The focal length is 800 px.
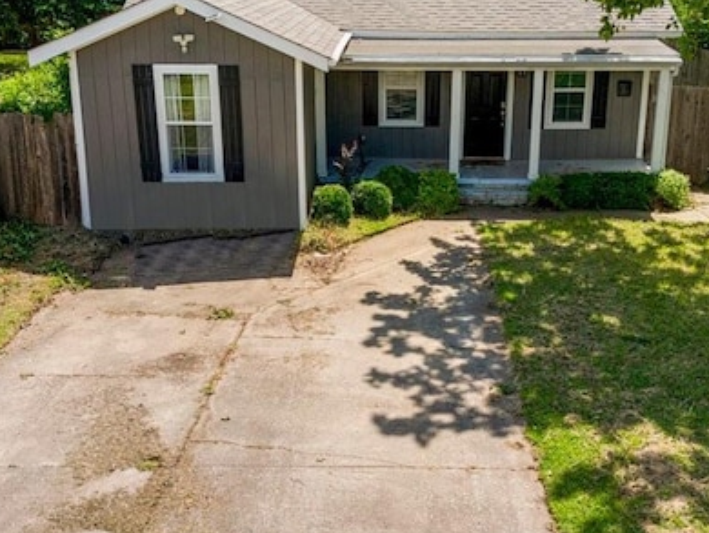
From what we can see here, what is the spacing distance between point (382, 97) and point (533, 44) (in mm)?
2978

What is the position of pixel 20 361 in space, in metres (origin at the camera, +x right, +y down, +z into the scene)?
(-3.34, 0.93, 8.33)

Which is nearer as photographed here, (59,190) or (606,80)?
(59,190)

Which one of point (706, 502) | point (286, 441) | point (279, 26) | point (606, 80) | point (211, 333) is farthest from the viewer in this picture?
point (606, 80)

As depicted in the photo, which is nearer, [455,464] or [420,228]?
[455,464]

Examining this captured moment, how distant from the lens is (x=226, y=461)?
659 centimetres

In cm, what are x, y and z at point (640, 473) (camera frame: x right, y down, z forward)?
(220, 158, 615)

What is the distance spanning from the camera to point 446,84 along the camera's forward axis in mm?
14632

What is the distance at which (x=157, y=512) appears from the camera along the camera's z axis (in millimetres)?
5975

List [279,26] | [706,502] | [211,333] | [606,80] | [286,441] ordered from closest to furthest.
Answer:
[706,502]
[286,441]
[211,333]
[279,26]
[606,80]

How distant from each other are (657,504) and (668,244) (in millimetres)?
6535

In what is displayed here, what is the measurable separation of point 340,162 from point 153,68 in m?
4.14

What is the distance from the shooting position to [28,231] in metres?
11.6

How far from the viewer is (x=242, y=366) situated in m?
8.16

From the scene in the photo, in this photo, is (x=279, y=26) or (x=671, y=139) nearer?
(x=279, y=26)

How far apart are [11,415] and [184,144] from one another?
5.29 meters

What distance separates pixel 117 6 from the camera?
23.3 meters

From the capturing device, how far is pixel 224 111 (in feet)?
37.0

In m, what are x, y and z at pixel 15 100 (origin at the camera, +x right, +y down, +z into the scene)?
(-4.91, -2.42, 11.73)

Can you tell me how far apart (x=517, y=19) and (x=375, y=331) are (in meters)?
8.85

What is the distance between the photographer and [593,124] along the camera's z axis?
48.3 feet

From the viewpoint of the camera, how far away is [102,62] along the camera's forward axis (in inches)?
437

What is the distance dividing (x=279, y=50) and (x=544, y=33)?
6.36 m
